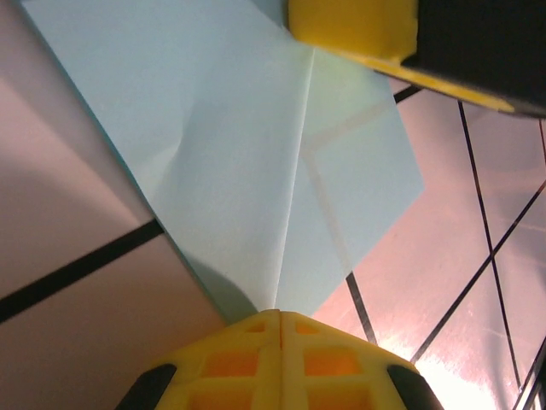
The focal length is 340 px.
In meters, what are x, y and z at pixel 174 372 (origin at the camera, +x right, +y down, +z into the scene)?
(-0.018, 0.031, 0.062)

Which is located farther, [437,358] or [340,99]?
[437,358]

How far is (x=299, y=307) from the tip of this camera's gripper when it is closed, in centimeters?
1.1

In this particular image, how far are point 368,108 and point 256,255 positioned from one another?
0.066 meters

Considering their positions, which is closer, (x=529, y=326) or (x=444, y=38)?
(x=444, y=38)

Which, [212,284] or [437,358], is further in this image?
[437,358]

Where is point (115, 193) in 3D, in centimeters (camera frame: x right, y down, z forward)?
(-3.3, -0.3, 7.1)

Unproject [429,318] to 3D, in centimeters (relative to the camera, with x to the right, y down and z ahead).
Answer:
(6.8, 4.8, 14.5)

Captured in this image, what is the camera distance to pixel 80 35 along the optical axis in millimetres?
67

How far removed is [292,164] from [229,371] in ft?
0.186

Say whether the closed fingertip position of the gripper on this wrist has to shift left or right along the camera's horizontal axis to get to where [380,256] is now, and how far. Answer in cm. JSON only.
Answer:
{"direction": "right", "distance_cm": 3.9}

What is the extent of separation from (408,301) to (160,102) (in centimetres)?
11.7

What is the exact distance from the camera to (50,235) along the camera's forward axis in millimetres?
65

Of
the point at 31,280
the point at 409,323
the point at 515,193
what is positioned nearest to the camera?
the point at 31,280

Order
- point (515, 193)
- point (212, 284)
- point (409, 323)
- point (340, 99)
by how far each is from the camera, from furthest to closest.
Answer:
1. point (515, 193)
2. point (409, 323)
3. point (340, 99)
4. point (212, 284)

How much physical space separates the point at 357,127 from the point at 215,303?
0.074 meters

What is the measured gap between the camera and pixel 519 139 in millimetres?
199

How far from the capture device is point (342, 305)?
113 mm

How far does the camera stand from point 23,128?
0.203 feet

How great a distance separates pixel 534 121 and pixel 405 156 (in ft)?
0.477

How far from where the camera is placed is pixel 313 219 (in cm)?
10.4

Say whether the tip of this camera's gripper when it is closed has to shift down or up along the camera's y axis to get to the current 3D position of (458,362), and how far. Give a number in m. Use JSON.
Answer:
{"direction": "down", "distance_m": 0.041}

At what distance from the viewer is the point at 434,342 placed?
0.148 metres

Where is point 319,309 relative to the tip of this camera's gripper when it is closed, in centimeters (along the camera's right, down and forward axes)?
(1.4, -0.2, 1.3)

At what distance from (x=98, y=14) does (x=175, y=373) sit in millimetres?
73

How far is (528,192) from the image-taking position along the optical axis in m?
0.210

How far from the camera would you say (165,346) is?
0.256ft
